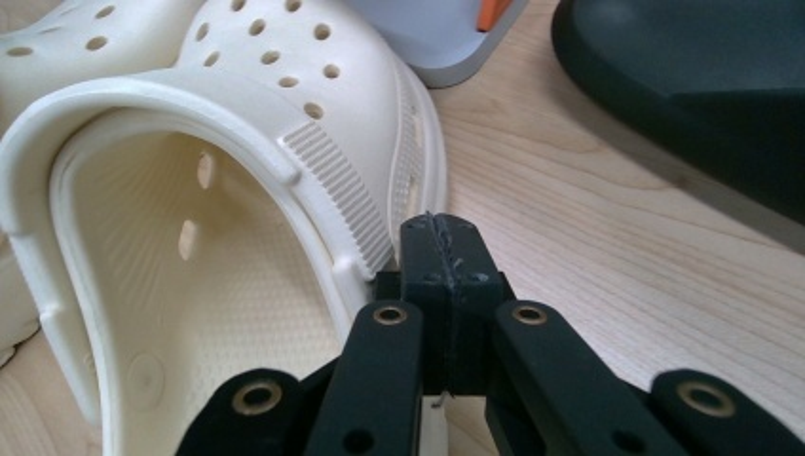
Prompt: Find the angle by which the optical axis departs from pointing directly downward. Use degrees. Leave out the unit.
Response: 29

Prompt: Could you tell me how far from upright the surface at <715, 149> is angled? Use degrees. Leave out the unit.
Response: 6

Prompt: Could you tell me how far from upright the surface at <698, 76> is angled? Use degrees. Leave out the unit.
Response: 85

